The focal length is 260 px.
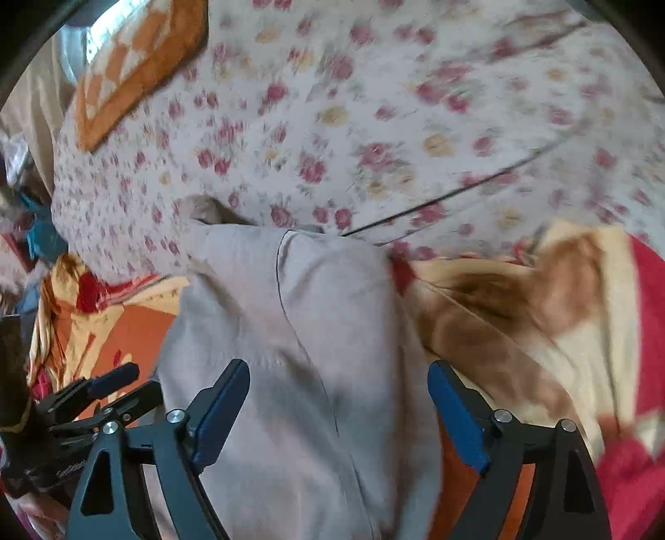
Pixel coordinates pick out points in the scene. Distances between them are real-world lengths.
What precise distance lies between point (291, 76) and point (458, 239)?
241mm

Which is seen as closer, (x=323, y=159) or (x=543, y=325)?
(x=543, y=325)

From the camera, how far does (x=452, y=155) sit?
0.183m

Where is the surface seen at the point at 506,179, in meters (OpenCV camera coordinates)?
(0.153, -0.103, 0.175)

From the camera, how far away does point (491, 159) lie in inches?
6.77

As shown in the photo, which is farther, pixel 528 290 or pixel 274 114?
pixel 274 114

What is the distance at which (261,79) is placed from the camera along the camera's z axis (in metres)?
0.198

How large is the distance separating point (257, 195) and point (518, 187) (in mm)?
261

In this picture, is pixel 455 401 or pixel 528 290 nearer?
pixel 455 401

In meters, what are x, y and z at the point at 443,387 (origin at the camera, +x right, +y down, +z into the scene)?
(0.045, 0.038, 0.094)

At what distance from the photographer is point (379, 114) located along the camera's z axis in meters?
0.190

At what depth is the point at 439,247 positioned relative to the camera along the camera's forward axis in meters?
0.235

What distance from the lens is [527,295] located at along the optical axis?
0.180 meters

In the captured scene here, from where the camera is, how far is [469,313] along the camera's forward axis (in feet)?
0.646

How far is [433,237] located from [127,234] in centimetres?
48.8

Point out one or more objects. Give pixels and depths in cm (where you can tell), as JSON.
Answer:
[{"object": "garment", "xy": [299, 316]}, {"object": "blanket", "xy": [540, 316], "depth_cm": 16.6}, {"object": "orange patterned cushion", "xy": [137, 62]}, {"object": "floral sheet", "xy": [374, 125], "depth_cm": 19.5}]

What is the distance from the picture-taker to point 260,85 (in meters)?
0.202

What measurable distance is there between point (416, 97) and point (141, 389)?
0.323 m
